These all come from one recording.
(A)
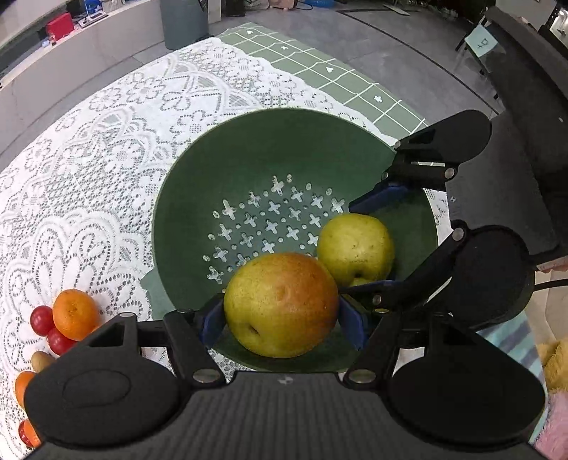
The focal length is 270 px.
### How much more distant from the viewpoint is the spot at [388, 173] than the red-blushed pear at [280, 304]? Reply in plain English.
The spot at [388, 173] is 7.0 centimeters farther back.

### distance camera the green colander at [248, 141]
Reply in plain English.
Maybe 20.3 centimeters.

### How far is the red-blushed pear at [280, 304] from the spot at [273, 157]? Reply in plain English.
Best guess: 15.1 centimeters.

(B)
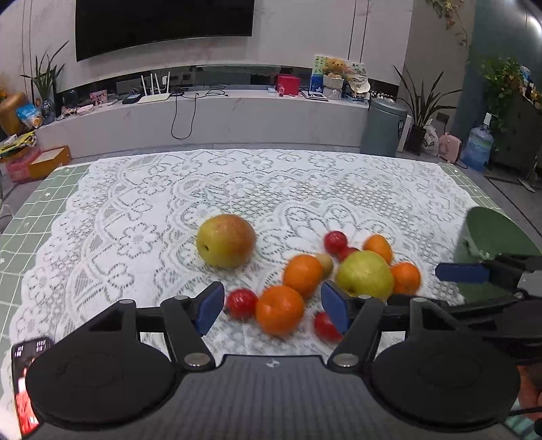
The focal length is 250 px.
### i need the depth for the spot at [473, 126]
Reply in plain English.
Estimated at 184.5 centimeters.

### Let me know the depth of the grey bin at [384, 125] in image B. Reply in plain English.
Approximately 134.3 centimeters.

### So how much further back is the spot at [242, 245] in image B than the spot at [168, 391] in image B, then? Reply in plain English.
It's 21.6 centimeters farther away.

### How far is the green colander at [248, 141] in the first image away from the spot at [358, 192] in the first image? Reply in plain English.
About 10.7 centimeters apart.

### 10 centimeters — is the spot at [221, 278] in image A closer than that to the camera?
No

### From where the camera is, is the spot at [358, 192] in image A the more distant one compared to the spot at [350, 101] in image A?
No

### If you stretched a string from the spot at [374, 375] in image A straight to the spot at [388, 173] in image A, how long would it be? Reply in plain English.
About 15.6 centimeters apart.

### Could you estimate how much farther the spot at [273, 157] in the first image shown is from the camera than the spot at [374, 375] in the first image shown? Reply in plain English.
Around 16.4 centimeters deeper.

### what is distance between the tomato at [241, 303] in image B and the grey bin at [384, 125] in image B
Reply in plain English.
That's roughly 149.1 centimeters.

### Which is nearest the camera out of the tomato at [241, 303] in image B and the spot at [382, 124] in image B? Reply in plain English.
It looks like the tomato at [241, 303] in image B is nearer.

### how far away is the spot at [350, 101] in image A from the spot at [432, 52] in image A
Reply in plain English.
They're about 199.0 centimeters apart.

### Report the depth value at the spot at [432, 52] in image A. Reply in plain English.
Roughly 146.3 centimeters from the viewpoint.

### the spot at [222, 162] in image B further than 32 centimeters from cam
Yes

